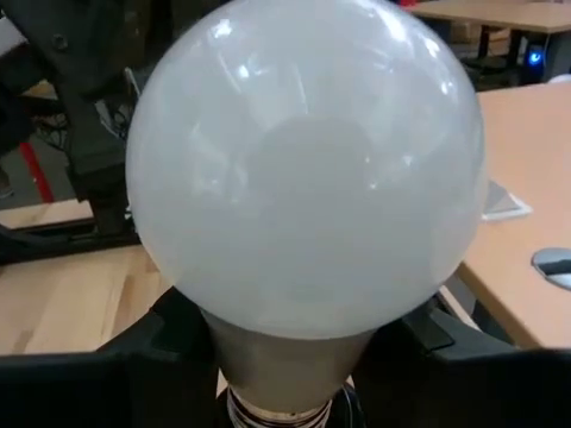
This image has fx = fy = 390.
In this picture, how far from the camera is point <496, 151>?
27.8 in.
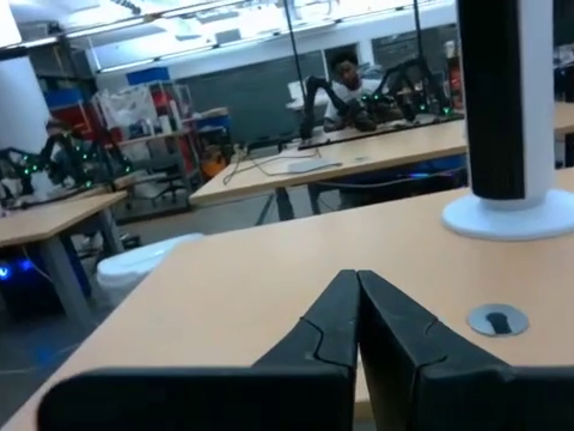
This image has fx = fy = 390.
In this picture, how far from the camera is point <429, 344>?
2.4 in.
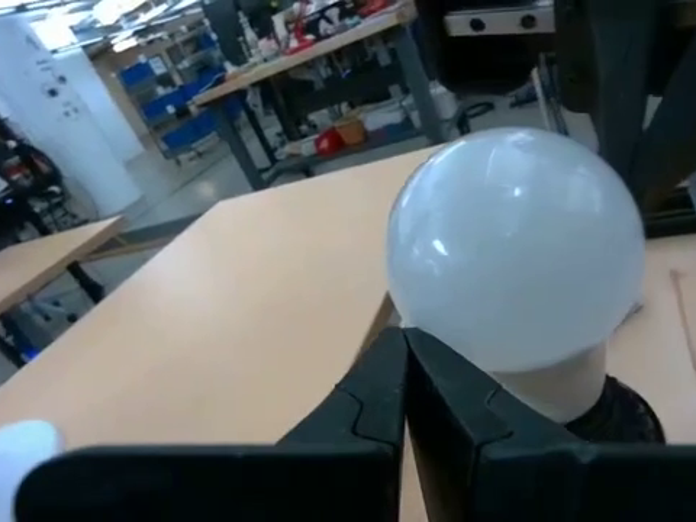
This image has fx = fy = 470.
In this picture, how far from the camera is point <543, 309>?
4.1 in.
